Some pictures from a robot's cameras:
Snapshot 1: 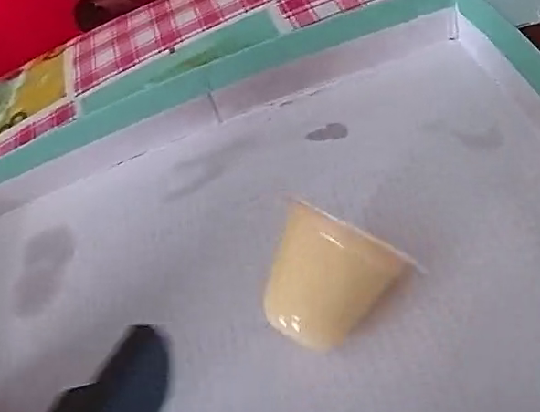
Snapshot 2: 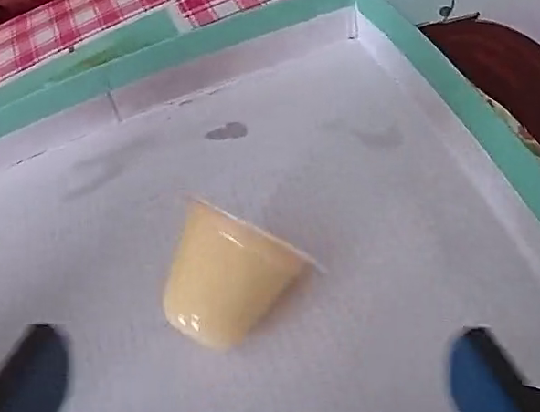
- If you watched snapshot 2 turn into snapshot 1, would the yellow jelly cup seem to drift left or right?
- right
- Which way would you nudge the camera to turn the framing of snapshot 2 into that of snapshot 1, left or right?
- left
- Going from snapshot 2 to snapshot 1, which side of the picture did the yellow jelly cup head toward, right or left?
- right
